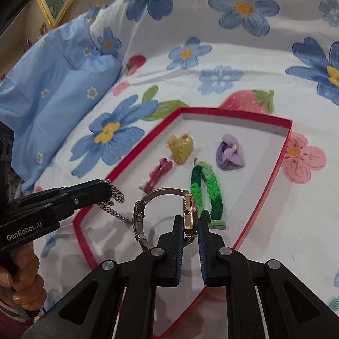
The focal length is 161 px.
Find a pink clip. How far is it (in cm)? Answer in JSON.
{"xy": [156, 173], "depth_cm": 22.1}
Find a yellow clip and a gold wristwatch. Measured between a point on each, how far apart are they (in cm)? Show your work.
Yellow clip: at (181, 148), depth ~ 22.3 cm
Gold wristwatch: at (159, 210), depth ~ 19.3 cm
Gap across the image ~ 8.5 cm
Depth gap = 22.3 - 19.3 = 3.0 cm
Total distance = sqrt(gap across the image**2 + depth gap**2) = sqrt(8.5**2 + 3.0**2) = 9.0 cm
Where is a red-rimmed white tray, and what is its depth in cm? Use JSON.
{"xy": [283, 154], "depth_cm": 16.2}
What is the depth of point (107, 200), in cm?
14.8
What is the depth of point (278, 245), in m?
0.12
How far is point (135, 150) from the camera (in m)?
0.26
